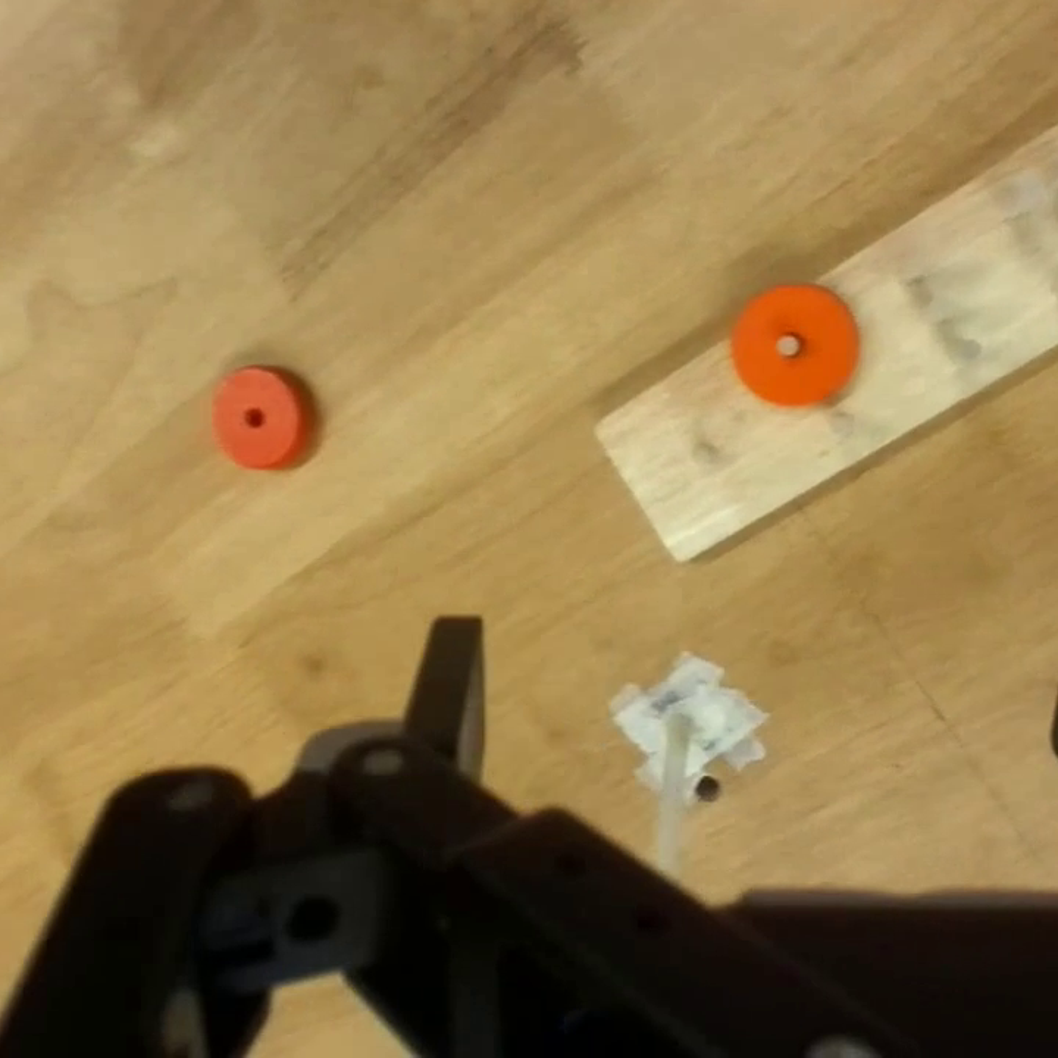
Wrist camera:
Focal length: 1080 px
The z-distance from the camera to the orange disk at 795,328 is 32.3 cm.
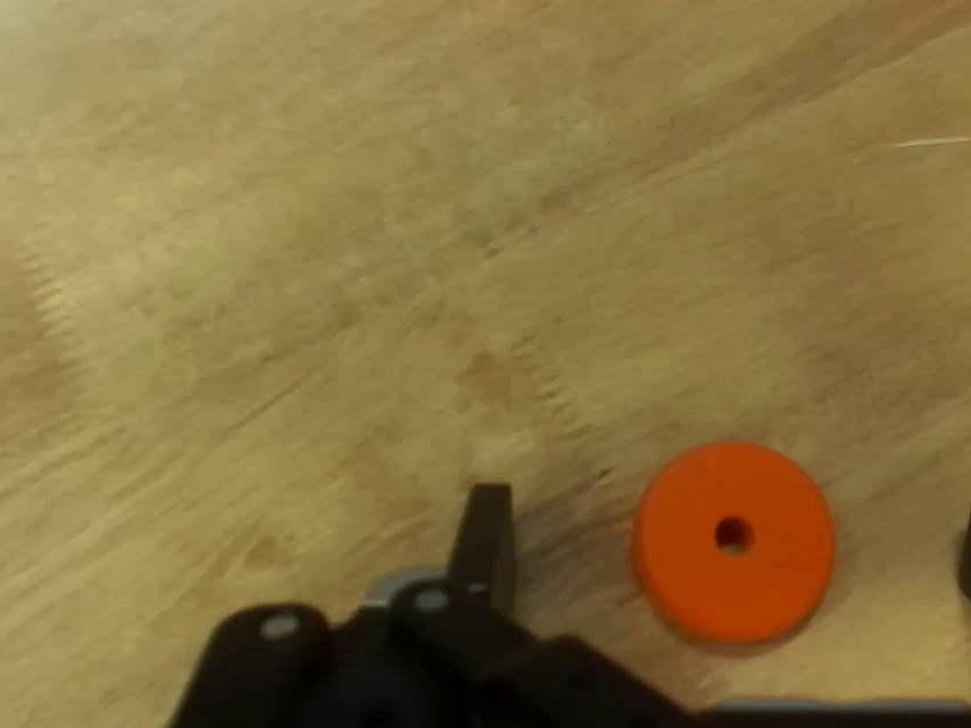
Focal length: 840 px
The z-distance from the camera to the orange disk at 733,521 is 15.9 cm.
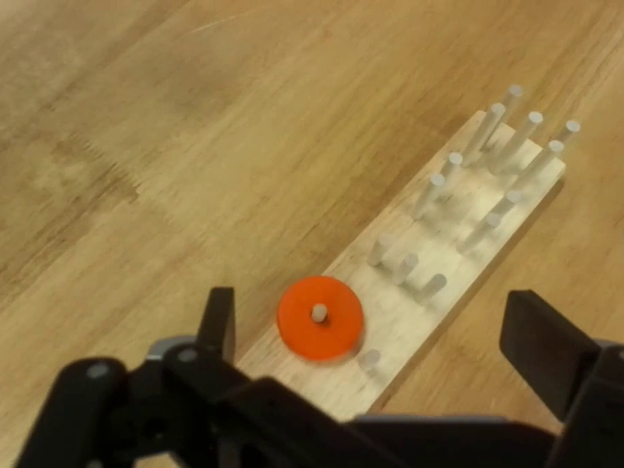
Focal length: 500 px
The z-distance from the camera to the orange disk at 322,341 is 21.2 cm.
